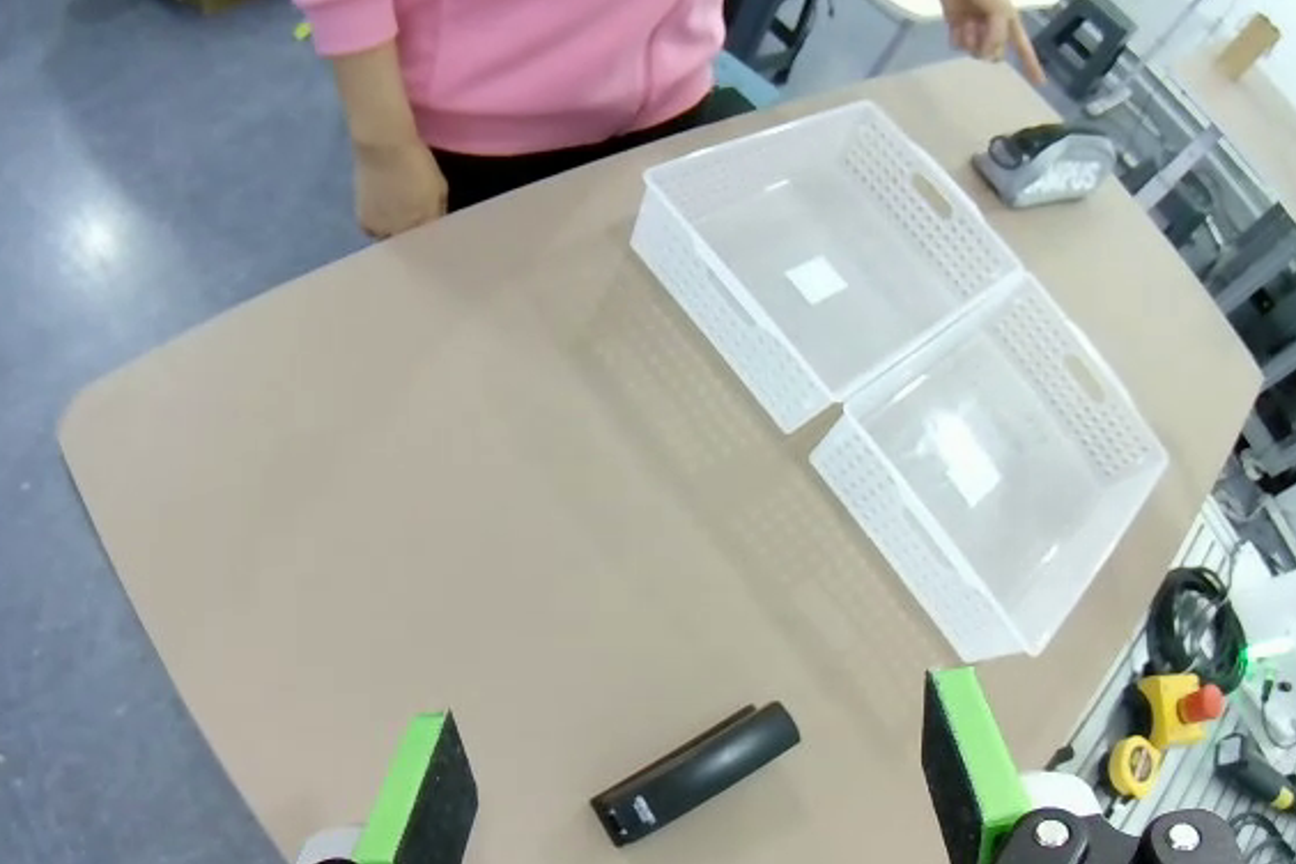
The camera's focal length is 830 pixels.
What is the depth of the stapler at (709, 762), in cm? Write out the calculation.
Actual size ≈ 12.1 cm
Opposite edges: (605, 826), (790, 714)
Size in pixels = sqrt((790 - 605)^2 + (826 - 714)^2) = 216 px
Depth = focal length * actual size / size in pixels = 830 * 12.1 / 216 = 46.5 cm
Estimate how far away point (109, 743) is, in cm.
111.0
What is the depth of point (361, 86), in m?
0.58
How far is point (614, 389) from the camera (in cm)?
57.1
